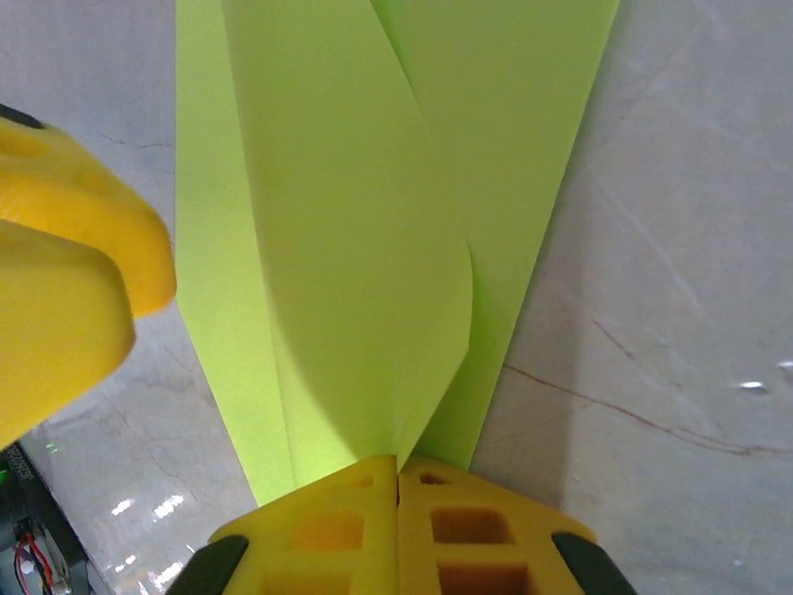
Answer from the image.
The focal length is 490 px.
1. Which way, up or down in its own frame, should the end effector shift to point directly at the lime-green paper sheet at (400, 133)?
Up
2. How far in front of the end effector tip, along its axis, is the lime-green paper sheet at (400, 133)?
Approximately 0.009 m
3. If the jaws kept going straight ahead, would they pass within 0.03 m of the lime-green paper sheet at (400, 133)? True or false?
False
